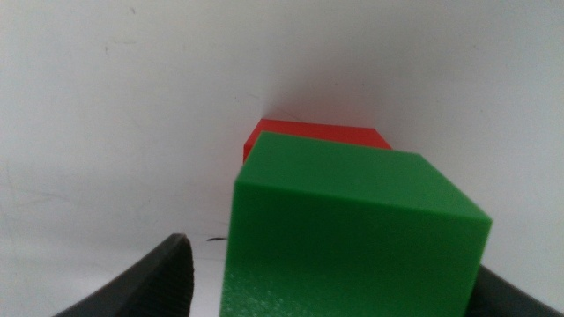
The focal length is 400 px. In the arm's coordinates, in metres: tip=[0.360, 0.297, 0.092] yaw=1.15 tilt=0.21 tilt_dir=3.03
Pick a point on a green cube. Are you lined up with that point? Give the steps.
Green cube: at (352, 233)
Going straight down, the gripper lands at: (303, 215)
Offset right in the picture ≈ 0.010 m
Offset up in the picture ≈ 0.025 m, ignoring height (the point only appears below the landing spot because of the viewpoint)
Picture right, in the arm's axes = (cos(yaw), sin(yaw)) = (cos(1.15), sin(1.15)) = (0.408, 0.913)
Picture up, in the arm's axes = (-sin(yaw), cos(yaw)) = (-0.913, 0.408)
Move = offset right × picture right + offset up × picture up = 0.010 × (0.408, 0.913) + 0.025 × (-0.913, 0.408) = (-0.019, 0.019) m
New position = tip + move = (0.360, 0.297) + (-0.019, 0.019) = (0.341, 0.316) m
Length of the move = √((-0.019)² + 0.019²) = 0.027 m
Lined up (within 0.02 m)? 0.027 ≥ 0.02, so no
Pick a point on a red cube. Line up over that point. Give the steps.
Red cube: at (335, 133)
Going straight down, the gripper lands at: (303, 215)
Offset right in the picture ≈ 0.012 m
Offset up in the picture ≈ 0.036 m
Picture right, in the arm's axes = (cos(yaw), sin(yaw)) = (cos(1.15), sin(1.15)) = (0.408, 0.913)
Picture up, in the arm's axes = (-sin(yaw), cos(yaw)) = (-0.913, 0.408)
Move = offset right × picture right + offset up × picture up = 0.012 × (0.408, 0.913) + 0.036 × (-0.913, 0.408) = (-0.028, 0.026) m
New position = tip + move = (0.360, 0.297) + (-0.028, 0.026) = (0.332, 0.323) m
Length of the move = √((-0.028)² + 0.026²) = 0.038 m
Lined up before the move (within 0.02 m)? 0.038 ≥ 0.02, so no
